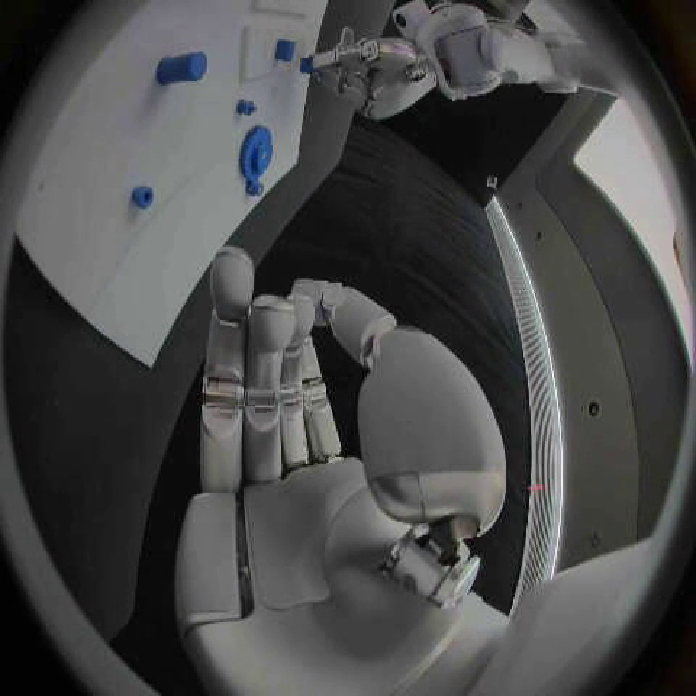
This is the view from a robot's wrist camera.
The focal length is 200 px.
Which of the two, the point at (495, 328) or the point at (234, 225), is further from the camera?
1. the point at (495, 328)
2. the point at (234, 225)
1

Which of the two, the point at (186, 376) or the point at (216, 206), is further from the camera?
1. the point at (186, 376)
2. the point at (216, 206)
1

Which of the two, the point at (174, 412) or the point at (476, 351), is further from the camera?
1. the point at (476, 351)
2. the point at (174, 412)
1

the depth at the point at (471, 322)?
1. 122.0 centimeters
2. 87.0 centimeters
1

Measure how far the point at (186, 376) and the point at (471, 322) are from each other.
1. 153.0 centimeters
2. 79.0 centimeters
1

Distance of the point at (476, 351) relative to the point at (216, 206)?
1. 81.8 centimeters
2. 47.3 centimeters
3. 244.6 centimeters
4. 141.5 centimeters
4

